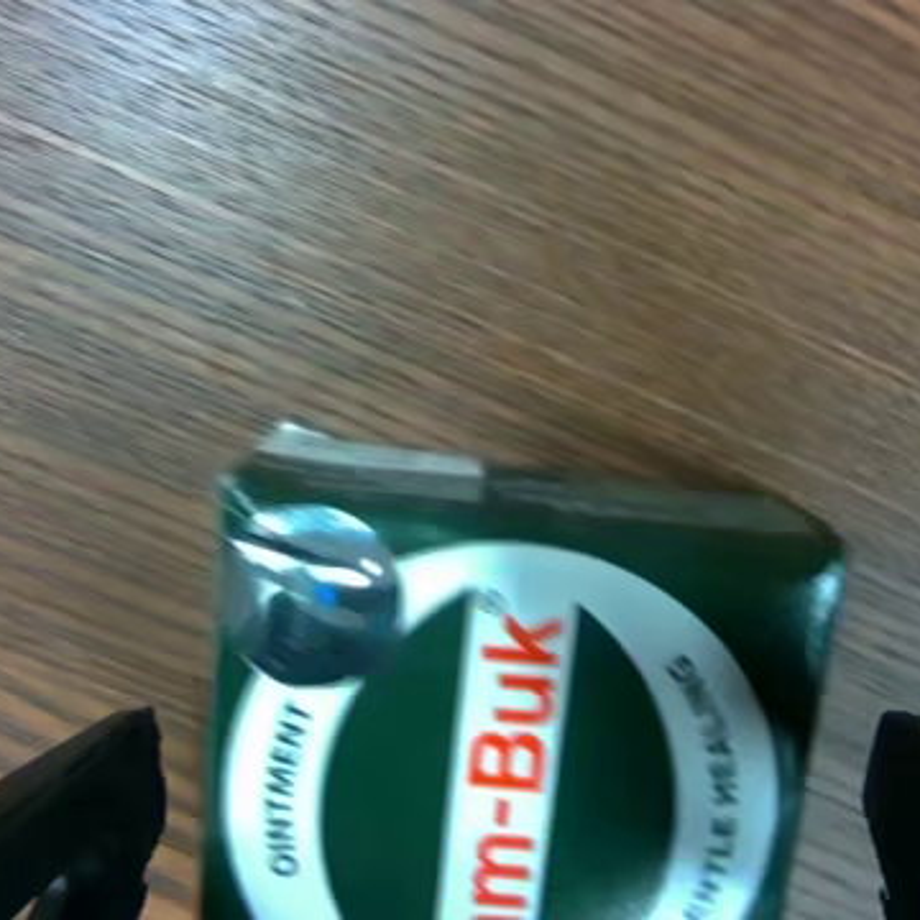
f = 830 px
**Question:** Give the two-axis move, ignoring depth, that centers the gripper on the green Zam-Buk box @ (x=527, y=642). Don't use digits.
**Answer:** right by zero centimetres / up by two centimetres

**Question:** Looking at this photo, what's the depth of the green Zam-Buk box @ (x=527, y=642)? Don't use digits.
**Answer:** eight centimetres

